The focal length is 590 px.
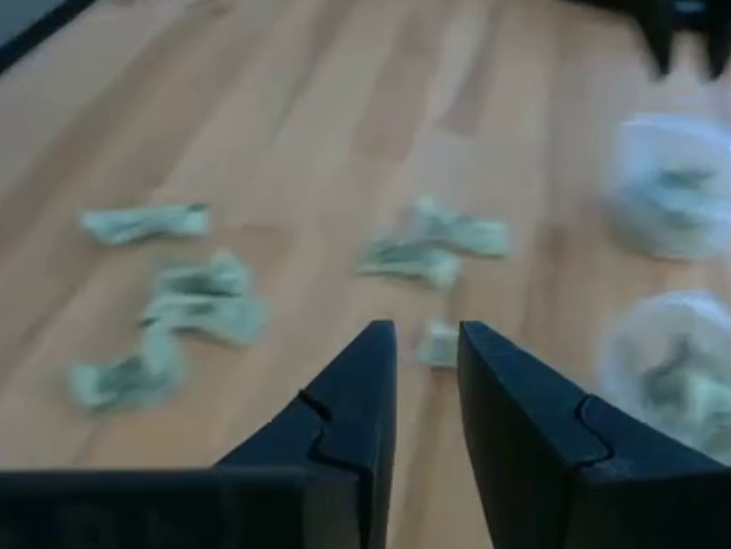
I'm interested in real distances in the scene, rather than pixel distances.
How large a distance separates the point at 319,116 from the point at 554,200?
0.171 metres

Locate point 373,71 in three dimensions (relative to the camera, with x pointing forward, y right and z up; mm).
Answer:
(455, 7, 158)

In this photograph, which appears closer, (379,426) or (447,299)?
(379,426)

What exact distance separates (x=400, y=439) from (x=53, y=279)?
0.616ft

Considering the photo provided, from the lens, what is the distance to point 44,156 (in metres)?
0.348

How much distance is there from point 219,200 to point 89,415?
0.462 ft

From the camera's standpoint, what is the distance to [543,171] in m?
0.407

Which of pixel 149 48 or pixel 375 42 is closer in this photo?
pixel 149 48

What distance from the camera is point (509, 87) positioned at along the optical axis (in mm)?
469

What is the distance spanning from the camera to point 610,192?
394 millimetres

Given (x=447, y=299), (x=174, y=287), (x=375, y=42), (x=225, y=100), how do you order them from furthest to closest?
(x=375, y=42)
(x=225, y=100)
(x=447, y=299)
(x=174, y=287)

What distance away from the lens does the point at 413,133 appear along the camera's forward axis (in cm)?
41.3

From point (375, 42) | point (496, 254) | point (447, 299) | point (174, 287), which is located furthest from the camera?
point (375, 42)

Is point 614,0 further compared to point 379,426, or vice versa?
point 614,0

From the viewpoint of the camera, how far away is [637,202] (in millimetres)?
348

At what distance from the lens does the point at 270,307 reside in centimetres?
30.6

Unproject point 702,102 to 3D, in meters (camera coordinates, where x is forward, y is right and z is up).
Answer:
(0.501, 0.297, 0.151)

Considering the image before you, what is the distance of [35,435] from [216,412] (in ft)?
0.239

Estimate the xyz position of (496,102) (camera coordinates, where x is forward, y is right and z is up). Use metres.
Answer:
(0.453, 0.103, 0.134)

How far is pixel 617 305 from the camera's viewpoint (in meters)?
0.339

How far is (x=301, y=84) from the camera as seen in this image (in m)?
0.431

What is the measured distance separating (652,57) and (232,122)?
25.7 cm
